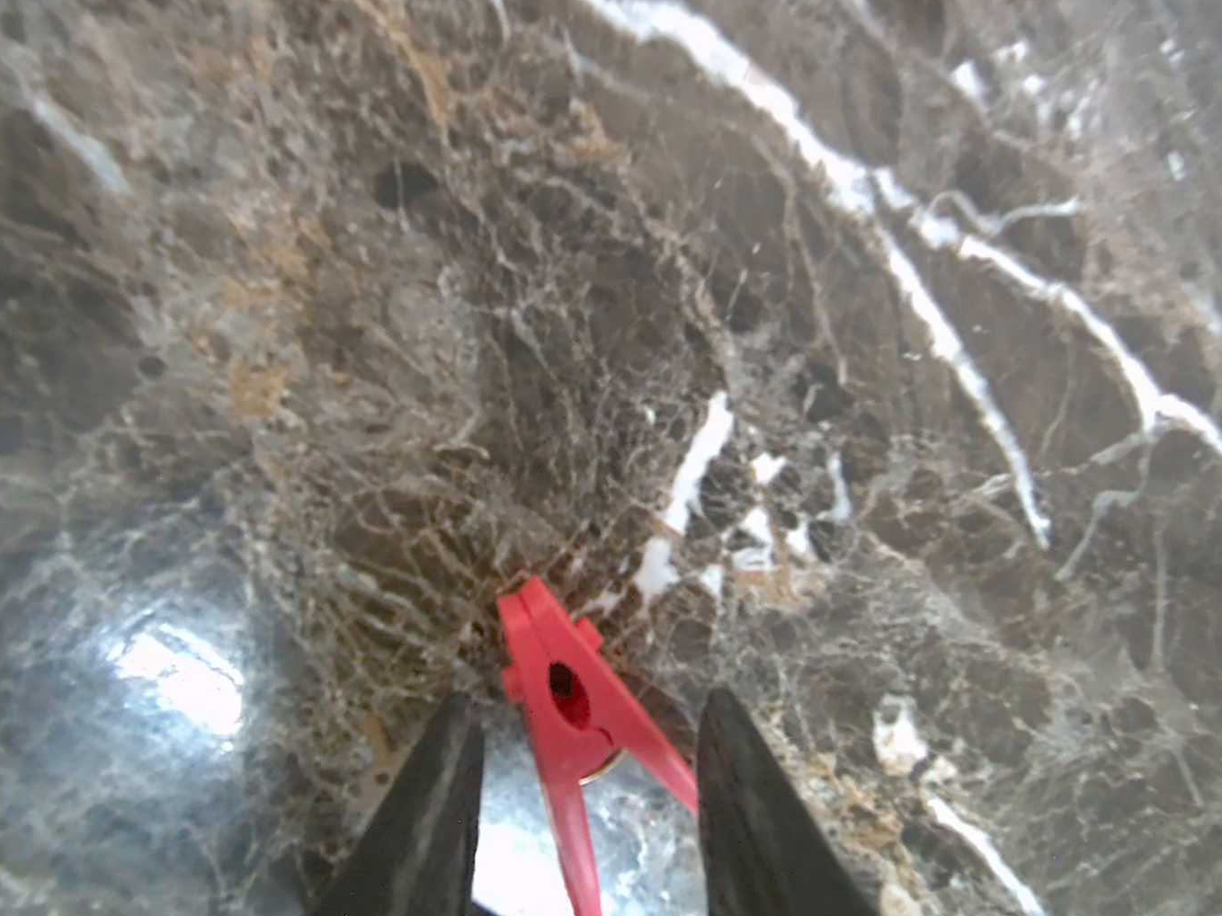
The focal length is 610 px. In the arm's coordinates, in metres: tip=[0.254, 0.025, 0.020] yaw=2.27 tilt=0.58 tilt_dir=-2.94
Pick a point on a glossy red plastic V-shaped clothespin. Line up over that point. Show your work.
Glossy red plastic V-shaped clothespin: at (571, 706)
Going straight down, the gripper lands at: (579, 711)
Error right in the picture ≈ -0.001 m
Error up in the picture ≈ -0.001 m
Picture right, in the arm's axes = (cos(yaw), sin(yaw)) = (cos(2.27), sin(2.27)) = (-0.644, 0.765)
Picture up, in the arm's axes = (-sin(yaw), cos(yaw)) = (-0.765, -0.644)
Move = error right · picture right + error up · picture up = -0.001 · (-0.644, 0.765) + (-0.001) · (-0.765, -0.644) = (0.001, 0.000) m
New position = tip + move = (0.254, 0.025) + (0.001, 0.000) = (0.255, 0.025) m
Length of the move = √(0.001² + 0.000²) = 0.001 m
Lined up already (within 0.02 m)? 0.001 < 0.02, so yes
